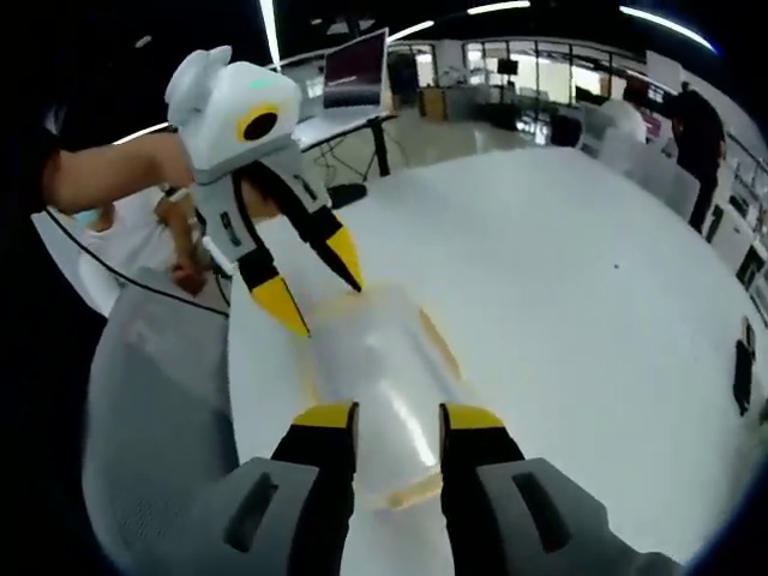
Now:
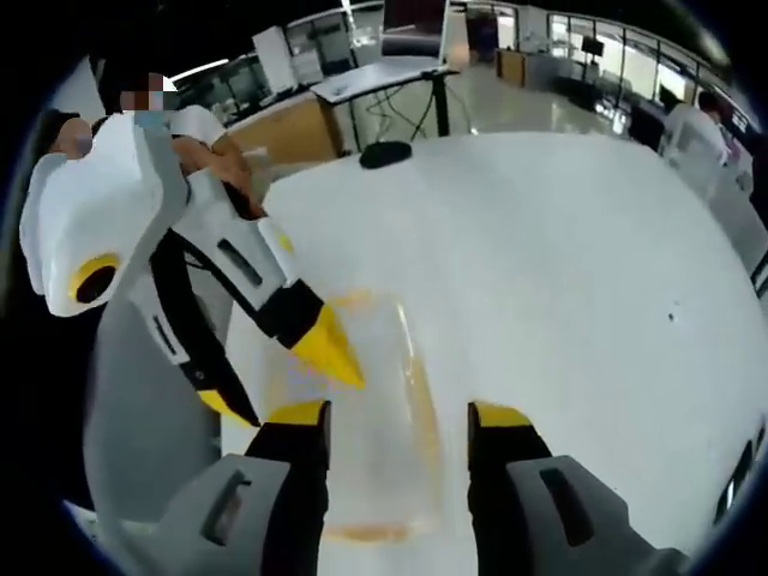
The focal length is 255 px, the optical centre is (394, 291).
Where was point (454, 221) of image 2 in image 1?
[419, 235]
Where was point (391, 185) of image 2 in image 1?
[358, 218]
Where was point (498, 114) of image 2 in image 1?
[427, 151]
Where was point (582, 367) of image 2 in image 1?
[557, 312]
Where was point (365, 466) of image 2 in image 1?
[409, 441]
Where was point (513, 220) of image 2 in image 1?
[466, 225]
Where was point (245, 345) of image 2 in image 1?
[254, 370]
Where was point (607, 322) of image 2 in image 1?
[565, 277]
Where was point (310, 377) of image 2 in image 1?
[330, 379]
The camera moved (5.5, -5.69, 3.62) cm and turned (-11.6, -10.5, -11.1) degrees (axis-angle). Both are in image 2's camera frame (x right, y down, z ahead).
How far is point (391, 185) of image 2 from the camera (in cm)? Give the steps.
Match in image 1: (358, 218)
Lens distortion: too large to triangulate
Depth by eye ≈ 38.6 cm
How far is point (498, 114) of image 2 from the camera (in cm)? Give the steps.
Match in image 1: (427, 151)
Lens distortion: too large to triangulate
Depth by eye ≈ 218.8 cm
